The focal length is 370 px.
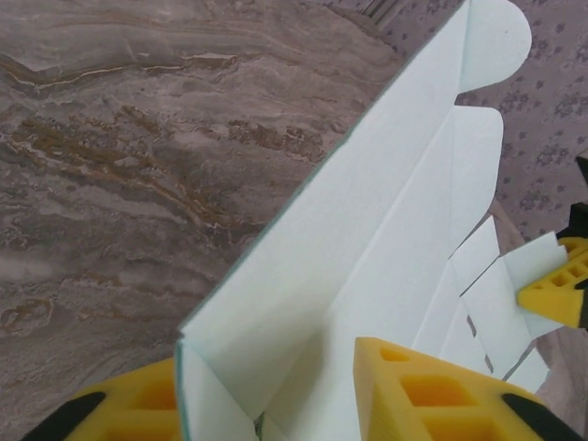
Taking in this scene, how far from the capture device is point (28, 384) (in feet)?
0.567

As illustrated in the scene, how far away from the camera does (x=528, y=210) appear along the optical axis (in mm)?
683

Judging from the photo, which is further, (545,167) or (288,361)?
(545,167)

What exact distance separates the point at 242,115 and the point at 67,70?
144 millimetres

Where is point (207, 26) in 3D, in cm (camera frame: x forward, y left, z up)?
(38.0, 9.1, 20.2)

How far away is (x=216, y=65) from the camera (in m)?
0.361

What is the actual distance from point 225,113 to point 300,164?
0.087m

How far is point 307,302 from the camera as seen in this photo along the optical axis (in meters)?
0.087

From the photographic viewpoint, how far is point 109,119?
26.3 cm

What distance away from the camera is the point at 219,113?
33.2cm

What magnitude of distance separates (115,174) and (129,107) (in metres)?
0.063

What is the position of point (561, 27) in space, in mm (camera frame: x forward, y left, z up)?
(575, -426, 308)

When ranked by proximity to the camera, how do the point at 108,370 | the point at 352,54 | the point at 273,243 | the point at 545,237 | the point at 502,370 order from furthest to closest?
the point at 352,54, the point at 502,370, the point at 545,237, the point at 108,370, the point at 273,243

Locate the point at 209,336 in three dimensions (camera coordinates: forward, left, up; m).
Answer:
(0.060, 0.014, -0.019)

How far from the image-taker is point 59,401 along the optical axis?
6.94 inches

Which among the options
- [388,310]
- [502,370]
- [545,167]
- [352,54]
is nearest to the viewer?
[388,310]

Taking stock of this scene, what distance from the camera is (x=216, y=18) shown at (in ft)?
1.300

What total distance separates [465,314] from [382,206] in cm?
17.1

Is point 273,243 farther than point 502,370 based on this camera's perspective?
No

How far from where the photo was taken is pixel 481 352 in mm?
264

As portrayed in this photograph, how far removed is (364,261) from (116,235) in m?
0.176

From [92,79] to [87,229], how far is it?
0.401 ft

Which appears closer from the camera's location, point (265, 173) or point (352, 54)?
point (265, 173)
